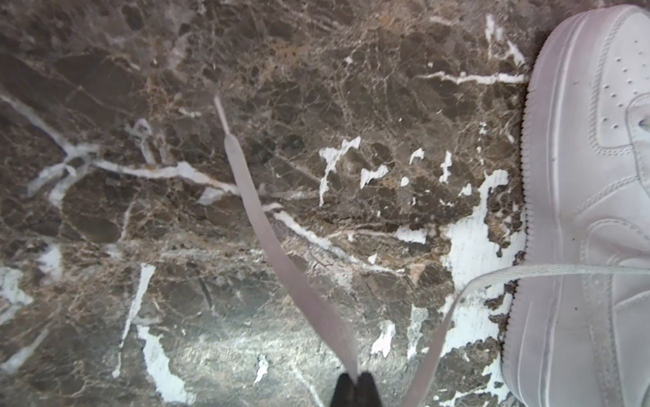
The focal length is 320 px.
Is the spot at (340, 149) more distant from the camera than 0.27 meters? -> nope
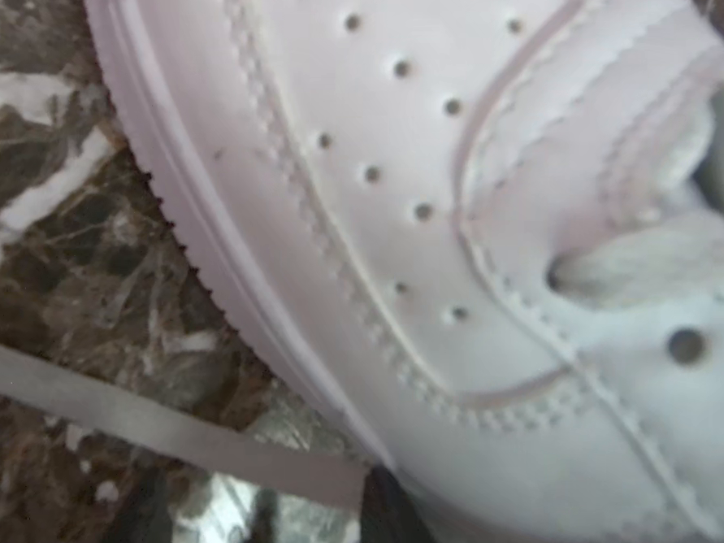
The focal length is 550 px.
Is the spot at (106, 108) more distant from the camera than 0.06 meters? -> yep
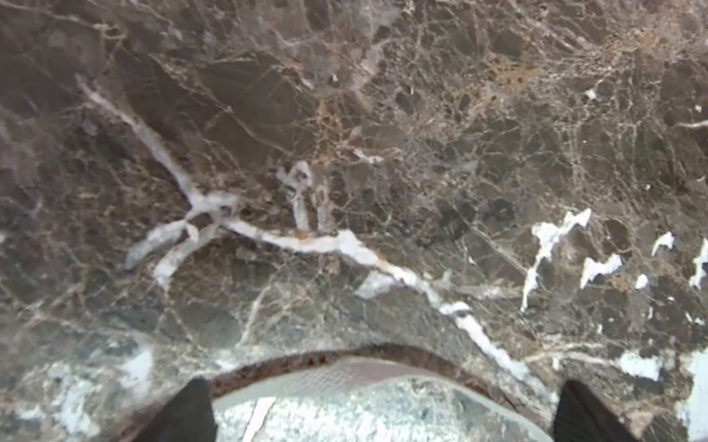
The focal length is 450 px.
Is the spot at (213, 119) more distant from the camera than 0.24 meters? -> nope
